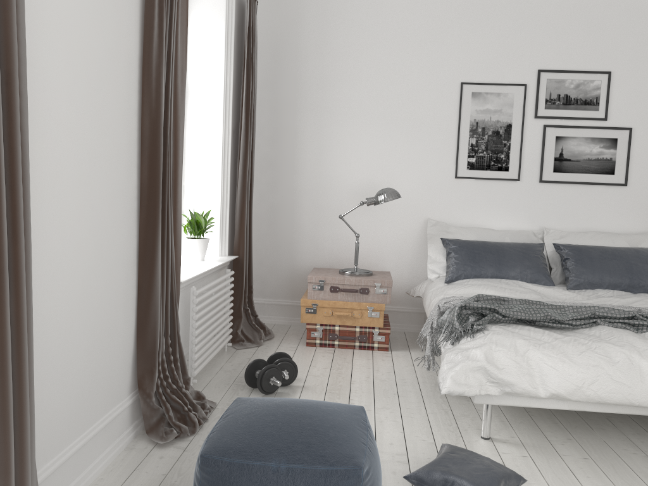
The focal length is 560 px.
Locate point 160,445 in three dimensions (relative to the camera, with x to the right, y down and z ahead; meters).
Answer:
(-0.75, 0.93, 2.57)

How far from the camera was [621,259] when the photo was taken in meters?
4.24

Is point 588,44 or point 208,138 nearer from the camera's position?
point 208,138

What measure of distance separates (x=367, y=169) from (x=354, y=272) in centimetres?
102

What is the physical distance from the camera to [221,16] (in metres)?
4.06

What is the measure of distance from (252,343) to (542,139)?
2.95m

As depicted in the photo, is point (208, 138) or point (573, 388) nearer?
point (573, 388)

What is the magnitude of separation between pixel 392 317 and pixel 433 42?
239 cm

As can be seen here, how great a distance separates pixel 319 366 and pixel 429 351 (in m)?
0.84

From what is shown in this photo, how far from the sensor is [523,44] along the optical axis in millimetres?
4712

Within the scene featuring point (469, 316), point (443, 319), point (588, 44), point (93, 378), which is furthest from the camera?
point (588, 44)

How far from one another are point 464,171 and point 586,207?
3.53 ft

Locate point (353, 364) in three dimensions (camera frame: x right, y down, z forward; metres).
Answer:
(0.21, 0.85, 3.94)

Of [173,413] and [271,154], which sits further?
[271,154]

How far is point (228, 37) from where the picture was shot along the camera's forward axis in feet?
13.5

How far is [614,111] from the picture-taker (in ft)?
15.4

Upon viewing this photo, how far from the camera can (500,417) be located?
3.08 meters

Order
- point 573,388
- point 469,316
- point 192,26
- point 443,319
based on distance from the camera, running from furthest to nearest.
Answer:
point 192,26 > point 443,319 > point 469,316 > point 573,388

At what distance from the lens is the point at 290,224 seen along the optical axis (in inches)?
196

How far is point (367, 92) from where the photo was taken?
15.9 feet

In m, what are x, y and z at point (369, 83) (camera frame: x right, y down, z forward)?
(0.39, -1.38, 4.84)

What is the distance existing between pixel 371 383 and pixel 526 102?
9.14 feet

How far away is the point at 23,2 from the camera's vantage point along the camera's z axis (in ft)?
4.83
